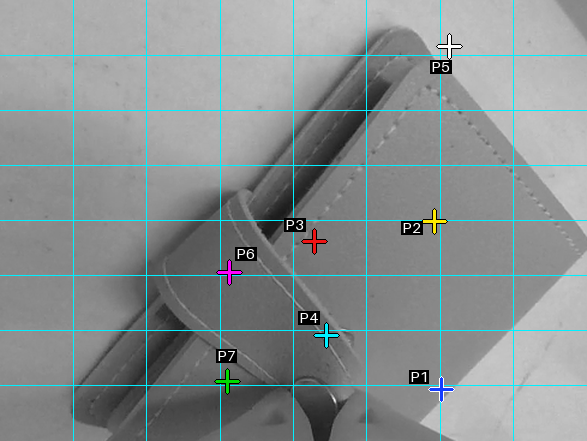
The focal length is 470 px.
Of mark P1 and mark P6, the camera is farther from mark P1.
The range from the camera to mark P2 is 90 mm.
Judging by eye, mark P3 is 84 mm from the camera.
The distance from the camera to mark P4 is 85 mm.
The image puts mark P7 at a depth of 88 mm.
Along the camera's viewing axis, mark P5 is 95 mm out.
